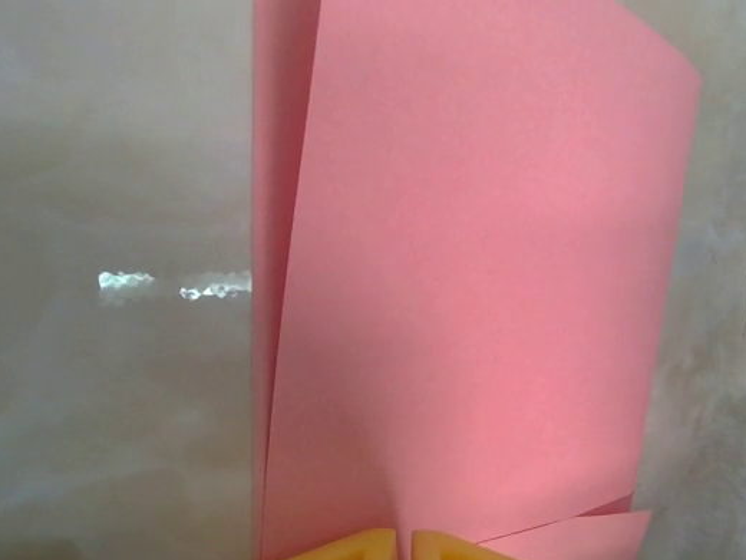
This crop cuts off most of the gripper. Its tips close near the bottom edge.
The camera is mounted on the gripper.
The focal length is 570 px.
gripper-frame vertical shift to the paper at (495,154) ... 6.0 cm up
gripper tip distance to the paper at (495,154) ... 6.9 cm
